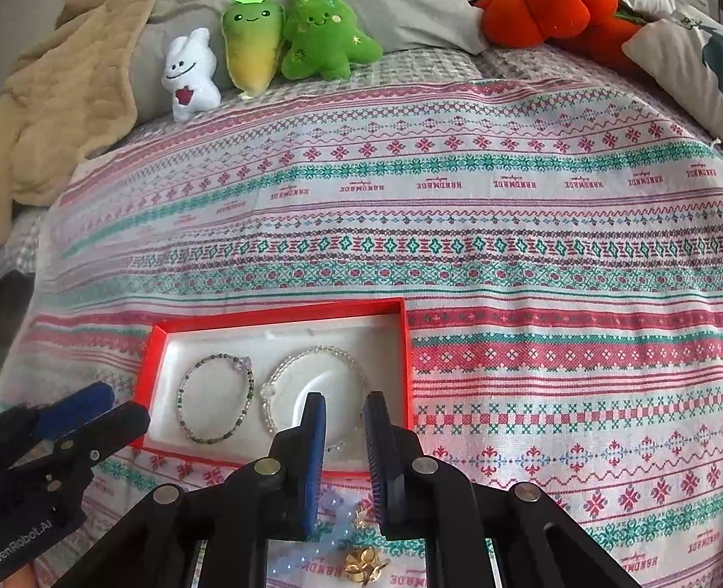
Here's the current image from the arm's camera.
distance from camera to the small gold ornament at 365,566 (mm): 146
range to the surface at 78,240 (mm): 411
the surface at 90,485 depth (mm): 192
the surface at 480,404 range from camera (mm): 185
